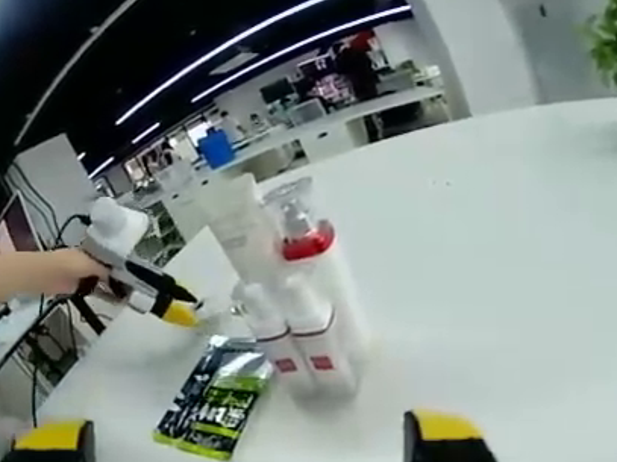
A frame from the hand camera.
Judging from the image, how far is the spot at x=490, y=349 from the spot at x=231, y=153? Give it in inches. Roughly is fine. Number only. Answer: 118
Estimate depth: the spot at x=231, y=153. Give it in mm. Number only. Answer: 2956
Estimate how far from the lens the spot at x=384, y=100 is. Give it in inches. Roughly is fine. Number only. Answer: 104
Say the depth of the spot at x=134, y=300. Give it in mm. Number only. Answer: 338
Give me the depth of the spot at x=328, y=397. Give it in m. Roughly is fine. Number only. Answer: 0.24
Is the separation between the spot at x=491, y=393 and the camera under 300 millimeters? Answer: yes
